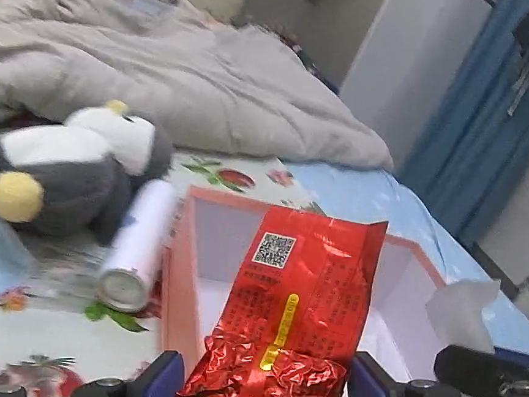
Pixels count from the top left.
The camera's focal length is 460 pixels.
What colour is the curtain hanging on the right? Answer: The curtain is blue.
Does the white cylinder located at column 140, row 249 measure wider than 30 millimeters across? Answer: Yes
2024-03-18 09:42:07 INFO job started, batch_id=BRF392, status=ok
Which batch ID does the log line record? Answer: BRF392
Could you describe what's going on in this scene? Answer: A shiny red foil packet is held up in front of an open box with a pale inside and pinkish edges. A plush toy and a white cylinder lie to the left on a fruit-patterned surface. Behind them are a rumpled greyish cover and a blue curtain.
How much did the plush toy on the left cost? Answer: The photo doesn't show what the plush toy cost, so I can't tell.
